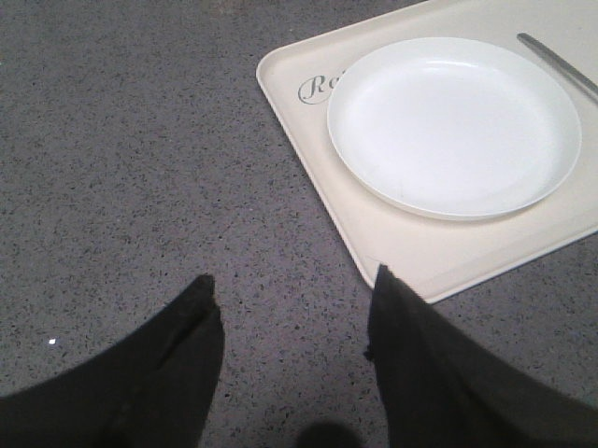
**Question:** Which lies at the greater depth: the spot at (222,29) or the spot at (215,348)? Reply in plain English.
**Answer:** The farther one is the spot at (222,29).

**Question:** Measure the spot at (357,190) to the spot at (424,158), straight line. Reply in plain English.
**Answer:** ~2.3 inches

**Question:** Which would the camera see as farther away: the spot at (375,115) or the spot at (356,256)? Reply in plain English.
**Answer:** The spot at (375,115) is deeper.

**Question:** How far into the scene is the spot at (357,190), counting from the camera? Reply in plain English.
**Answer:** Maybe 13.3 inches.

